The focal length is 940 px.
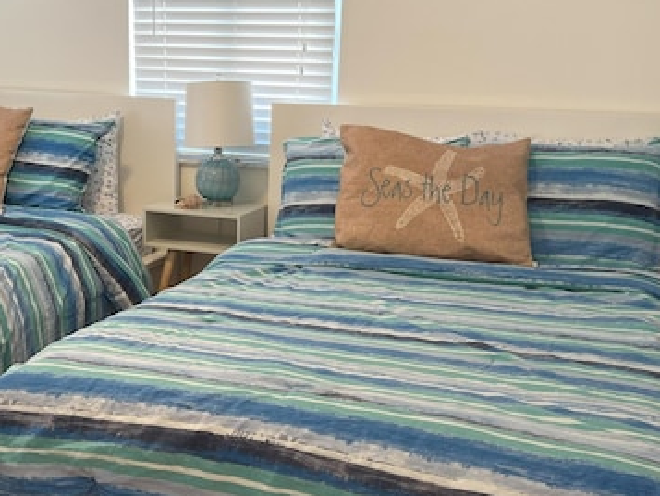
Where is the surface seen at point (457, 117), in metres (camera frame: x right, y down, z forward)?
(0.43, -0.44, 3.22)

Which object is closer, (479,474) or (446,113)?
(479,474)

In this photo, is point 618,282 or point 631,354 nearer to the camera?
point 631,354

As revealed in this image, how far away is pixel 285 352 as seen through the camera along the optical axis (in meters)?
1.94

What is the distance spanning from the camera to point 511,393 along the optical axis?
5.78 ft

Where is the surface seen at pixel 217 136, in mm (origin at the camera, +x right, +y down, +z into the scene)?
(-398, -394, 3278)

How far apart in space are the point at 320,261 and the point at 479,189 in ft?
1.65

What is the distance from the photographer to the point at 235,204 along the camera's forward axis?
11.7 ft

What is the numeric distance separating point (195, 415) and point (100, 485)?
23cm

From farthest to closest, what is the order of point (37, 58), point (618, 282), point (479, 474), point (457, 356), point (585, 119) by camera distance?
point (37, 58) → point (585, 119) → point (618, 282) → point (457, 356) → point (479, 474)

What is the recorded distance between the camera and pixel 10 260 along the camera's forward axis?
2.77 m

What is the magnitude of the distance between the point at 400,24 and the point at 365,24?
0.41 ft

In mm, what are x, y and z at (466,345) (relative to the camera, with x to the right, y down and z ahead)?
(289, 208, 2040)

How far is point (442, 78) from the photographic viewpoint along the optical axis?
3.29 metres

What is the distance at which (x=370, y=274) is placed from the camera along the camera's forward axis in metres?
2.61

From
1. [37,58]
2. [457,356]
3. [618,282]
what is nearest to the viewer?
[457,356]

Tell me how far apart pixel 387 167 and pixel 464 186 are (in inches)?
9.2

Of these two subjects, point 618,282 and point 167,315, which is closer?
point 167,315

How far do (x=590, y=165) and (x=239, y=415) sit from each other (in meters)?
1.61

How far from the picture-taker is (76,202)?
338cm

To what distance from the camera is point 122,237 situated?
3.26 metres

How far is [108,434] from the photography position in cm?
168

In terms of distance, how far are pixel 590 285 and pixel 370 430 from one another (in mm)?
1133
